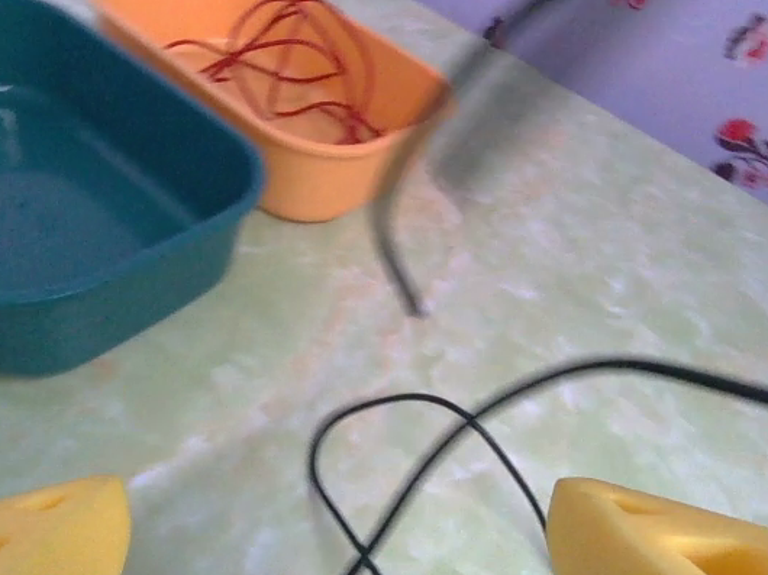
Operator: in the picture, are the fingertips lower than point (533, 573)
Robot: no
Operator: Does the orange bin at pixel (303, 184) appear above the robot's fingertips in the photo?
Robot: yes
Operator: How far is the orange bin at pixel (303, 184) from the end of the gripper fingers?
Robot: 9.7in
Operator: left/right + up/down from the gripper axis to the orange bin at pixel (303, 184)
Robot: 0.9in to the left, then 1.3in down
